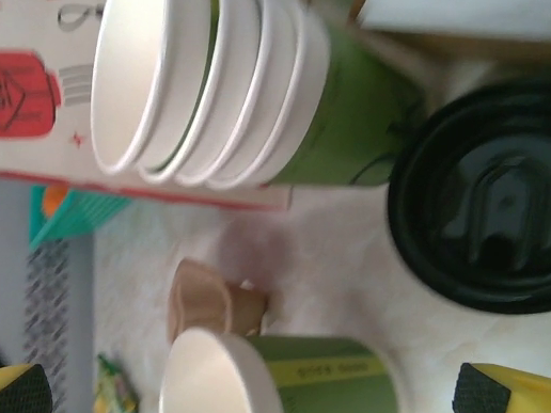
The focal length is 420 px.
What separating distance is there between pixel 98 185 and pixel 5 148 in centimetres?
5.1

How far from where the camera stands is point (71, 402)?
69.6cm

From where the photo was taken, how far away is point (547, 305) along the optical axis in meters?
0.146

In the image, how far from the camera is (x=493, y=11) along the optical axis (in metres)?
0.161

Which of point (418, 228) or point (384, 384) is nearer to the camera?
point (418, 228)

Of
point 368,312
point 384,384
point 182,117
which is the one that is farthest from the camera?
point 368,312

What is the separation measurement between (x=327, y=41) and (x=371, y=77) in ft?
0.097

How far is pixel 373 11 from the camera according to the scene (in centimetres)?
18.8

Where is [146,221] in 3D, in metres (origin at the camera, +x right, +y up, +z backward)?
(-0.171, -0.020, -0.550)

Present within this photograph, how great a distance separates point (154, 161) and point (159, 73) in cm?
3.7

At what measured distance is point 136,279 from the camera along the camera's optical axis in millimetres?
565

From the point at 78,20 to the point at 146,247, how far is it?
358mm

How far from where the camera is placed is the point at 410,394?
0.726ft

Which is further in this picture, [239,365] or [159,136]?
[239,365]

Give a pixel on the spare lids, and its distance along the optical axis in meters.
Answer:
(491, 206), 0.175 meters

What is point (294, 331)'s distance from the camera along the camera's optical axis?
299 mm

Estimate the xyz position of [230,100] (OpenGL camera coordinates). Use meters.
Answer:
(-0.015, 0.035, -0.140)

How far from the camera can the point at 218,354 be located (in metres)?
0.175
